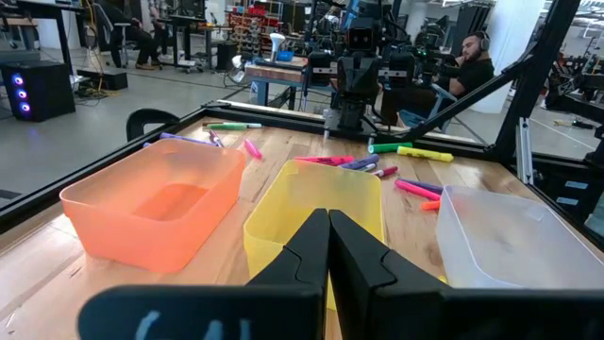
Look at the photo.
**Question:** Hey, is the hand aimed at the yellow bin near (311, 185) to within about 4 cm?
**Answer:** no

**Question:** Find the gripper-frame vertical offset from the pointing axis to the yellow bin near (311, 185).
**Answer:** 0.107 m down

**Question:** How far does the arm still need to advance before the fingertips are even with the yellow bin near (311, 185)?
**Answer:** about 0.300 m

